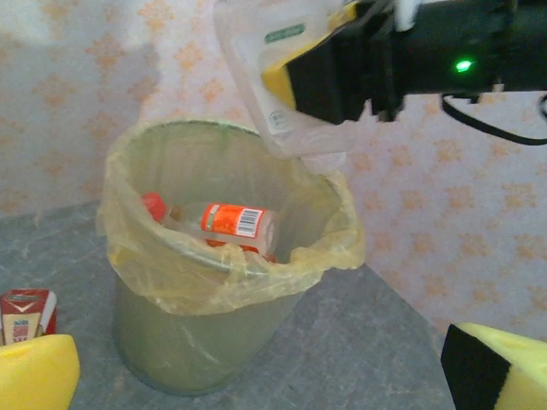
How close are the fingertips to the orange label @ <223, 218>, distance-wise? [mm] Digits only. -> 363
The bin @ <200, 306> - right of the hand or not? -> no
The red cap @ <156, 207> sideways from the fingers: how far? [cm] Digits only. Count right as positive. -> -9
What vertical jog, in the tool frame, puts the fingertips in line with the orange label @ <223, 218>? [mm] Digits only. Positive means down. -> 140
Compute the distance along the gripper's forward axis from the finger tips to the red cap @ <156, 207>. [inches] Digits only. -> 9
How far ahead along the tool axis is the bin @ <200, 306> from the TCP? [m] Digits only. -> 0.17
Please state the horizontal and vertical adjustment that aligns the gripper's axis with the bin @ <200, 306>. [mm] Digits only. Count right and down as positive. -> [-48, 139]
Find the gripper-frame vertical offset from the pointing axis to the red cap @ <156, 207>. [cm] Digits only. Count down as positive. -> 8
